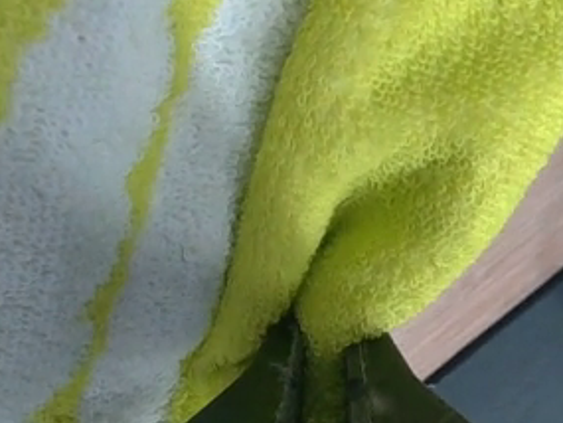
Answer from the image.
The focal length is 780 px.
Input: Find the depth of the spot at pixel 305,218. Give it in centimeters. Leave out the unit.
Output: 11.7
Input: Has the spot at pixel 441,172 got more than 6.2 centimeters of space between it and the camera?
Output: yes
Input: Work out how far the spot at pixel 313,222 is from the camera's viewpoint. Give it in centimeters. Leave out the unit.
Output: 11.8
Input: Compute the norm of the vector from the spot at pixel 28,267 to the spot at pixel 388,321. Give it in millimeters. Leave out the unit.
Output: 54
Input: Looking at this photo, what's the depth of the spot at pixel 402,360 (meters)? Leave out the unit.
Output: 0.108
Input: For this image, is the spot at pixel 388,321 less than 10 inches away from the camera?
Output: yes
